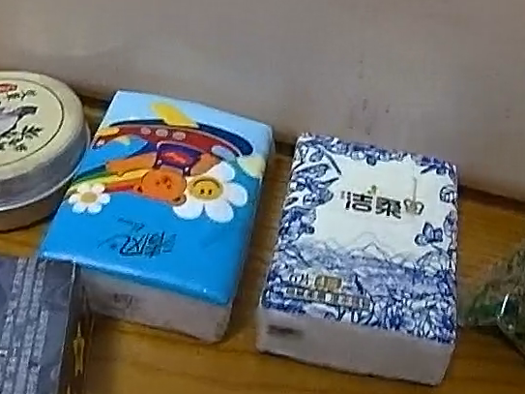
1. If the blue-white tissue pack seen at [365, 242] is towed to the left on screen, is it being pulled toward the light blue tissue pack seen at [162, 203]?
yes
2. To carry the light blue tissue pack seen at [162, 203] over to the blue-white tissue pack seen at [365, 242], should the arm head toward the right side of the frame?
yes
